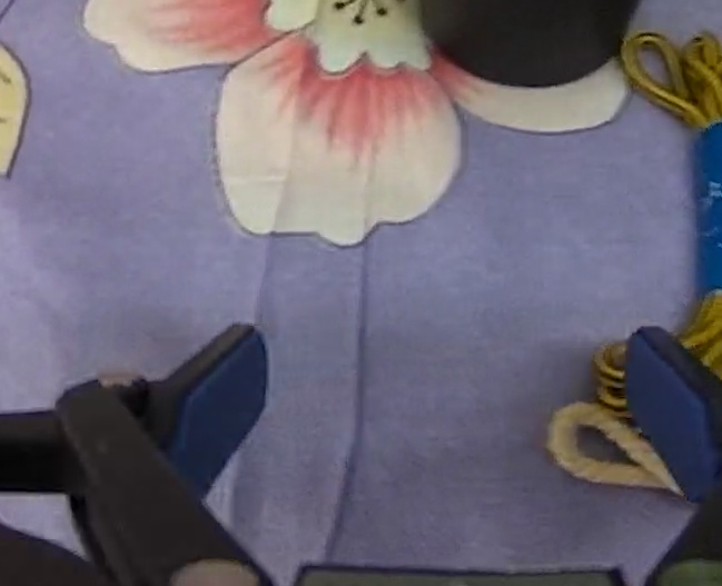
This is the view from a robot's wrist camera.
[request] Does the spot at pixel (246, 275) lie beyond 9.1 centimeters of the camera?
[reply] yes
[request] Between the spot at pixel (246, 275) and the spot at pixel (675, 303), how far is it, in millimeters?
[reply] Straight line: 100 millimeters.
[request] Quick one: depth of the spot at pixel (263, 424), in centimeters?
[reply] Around 17.7 centimeters.
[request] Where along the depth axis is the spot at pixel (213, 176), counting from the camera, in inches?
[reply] About 8.1 inches from the camera.
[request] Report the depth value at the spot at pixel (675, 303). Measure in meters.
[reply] Approximately 0.184 meters.
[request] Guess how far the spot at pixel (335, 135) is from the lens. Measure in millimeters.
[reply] 209 millimeters from the camera.
